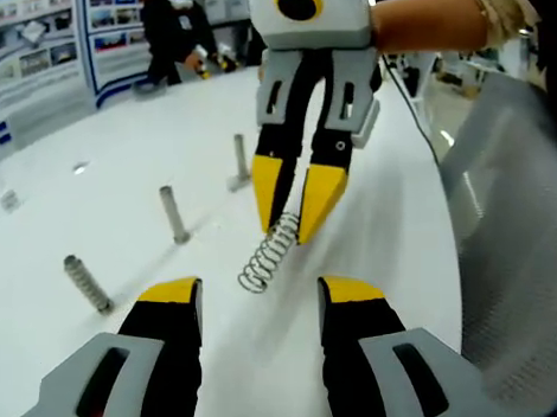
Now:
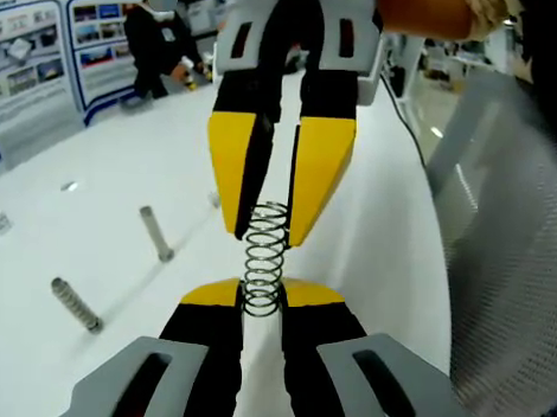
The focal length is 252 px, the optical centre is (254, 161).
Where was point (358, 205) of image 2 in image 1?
[374, 197]
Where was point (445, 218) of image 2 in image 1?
[456, 216]
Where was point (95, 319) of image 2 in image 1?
[106, 300]
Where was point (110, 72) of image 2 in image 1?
[124, 58]
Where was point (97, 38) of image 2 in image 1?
[112, 23]
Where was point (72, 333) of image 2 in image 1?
[82, 313]
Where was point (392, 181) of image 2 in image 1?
[407, 177]
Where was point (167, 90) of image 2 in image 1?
[181, 78]
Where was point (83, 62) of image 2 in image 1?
[97, 46]
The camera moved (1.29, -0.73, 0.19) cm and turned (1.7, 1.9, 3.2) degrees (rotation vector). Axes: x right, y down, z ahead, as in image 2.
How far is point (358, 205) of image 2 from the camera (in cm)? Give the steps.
In image 1: (374, 197)
Lens distortion: too large to triangulate
Depth ≈ 25.6 cm
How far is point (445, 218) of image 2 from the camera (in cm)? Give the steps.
In image 1: (456, 216)
Lens distortion: too large to triangulate
Depth ≈ 22.7 cm
